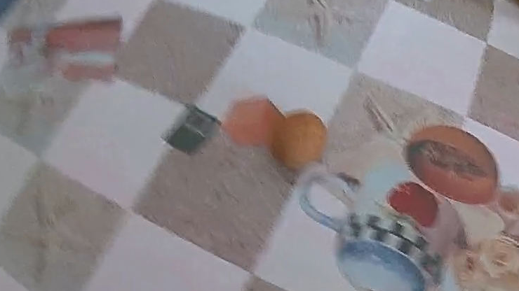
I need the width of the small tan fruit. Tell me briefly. Just about 2.4 cm.
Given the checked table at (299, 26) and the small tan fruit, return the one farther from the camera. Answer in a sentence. The checked table is deeper.
